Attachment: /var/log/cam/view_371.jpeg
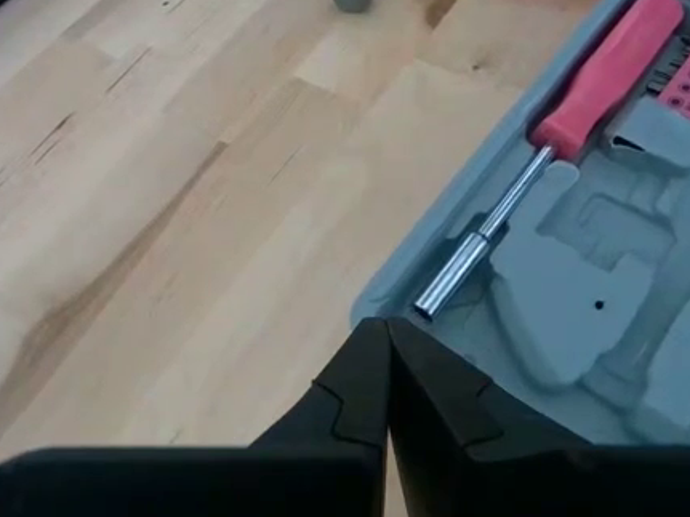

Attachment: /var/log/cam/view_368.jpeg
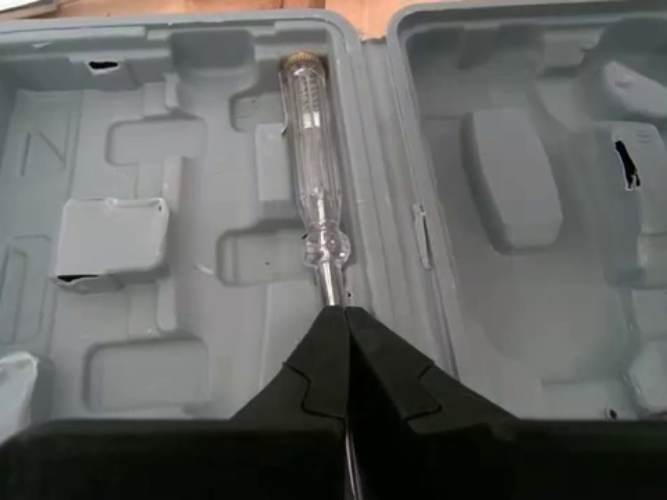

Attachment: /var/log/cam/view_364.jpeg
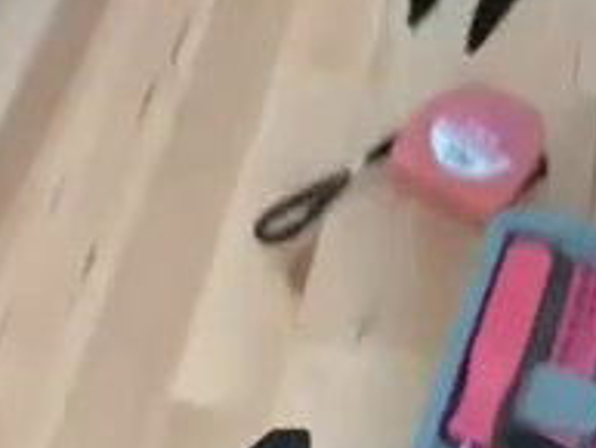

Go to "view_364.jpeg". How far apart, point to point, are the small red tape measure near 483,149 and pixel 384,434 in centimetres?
13.9 centimeters
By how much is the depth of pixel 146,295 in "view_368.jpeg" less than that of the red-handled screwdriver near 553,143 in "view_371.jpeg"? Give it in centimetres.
7.0 centimeters
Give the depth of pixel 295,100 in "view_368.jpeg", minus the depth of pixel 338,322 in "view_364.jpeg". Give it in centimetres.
-28.0 centimeters
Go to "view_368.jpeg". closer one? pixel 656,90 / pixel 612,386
Pixel 612,386
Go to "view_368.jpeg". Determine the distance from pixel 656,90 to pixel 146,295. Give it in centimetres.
17.4 centimeters
